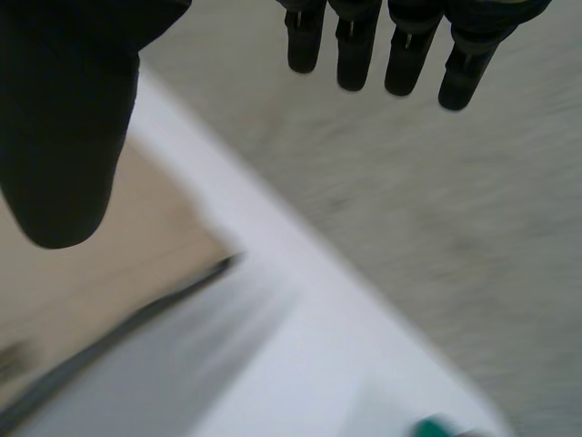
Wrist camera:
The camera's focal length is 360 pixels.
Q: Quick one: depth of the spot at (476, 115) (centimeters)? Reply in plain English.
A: The camera is 50.9 centimetres from the spot at (476, 115).
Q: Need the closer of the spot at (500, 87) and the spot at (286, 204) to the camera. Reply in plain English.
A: Closer: the spot at (500, 87)
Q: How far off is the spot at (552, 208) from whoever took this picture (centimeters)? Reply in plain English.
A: It's roughly 49.8 centimetres from the lens.
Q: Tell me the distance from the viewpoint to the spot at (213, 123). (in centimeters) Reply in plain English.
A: The camera is 66.8 centimetres from the spot at (213, 123).
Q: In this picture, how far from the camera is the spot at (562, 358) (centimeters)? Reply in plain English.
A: Around 53.4 centimetres.
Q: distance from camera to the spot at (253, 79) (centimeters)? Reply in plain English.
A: The camera is 62.2 centimetres from the spot at (253, 79).
